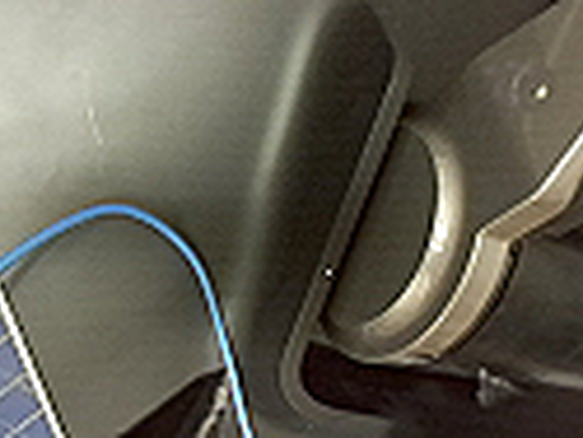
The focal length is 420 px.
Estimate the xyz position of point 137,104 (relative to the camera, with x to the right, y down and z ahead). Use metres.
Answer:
(-0.071, -0.052, 0.191)

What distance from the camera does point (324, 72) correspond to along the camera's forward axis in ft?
0.70

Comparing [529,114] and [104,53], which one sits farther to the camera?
[104,53]

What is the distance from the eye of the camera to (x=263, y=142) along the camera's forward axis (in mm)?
215

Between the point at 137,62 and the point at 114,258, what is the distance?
0.296 feet

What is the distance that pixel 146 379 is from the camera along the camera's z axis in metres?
0.20

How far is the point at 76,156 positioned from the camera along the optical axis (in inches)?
7.23

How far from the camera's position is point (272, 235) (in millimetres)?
217

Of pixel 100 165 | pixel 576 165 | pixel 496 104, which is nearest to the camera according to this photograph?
pixel 576 165

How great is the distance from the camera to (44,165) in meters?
0.18

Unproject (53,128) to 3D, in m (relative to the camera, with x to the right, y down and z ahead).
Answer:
(-0.103, -0.039, 0.179)

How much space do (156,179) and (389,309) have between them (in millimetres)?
122

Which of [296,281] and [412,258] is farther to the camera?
[296,281]

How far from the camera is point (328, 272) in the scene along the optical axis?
0.659 feet

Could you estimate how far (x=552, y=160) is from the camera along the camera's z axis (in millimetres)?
139

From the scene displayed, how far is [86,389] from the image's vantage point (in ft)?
0.64

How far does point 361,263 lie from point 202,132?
0.10 m

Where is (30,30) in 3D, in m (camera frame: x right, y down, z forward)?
(-0.108, -0.078, 0.172)

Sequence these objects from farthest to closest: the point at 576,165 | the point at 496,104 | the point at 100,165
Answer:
the point at 100,165, the point at 496,104, the point at 576,165

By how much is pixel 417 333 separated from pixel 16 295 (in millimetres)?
171

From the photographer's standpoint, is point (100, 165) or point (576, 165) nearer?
point (576, 165)

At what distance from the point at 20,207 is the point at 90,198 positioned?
0.092ft

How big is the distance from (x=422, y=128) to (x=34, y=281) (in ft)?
0.60
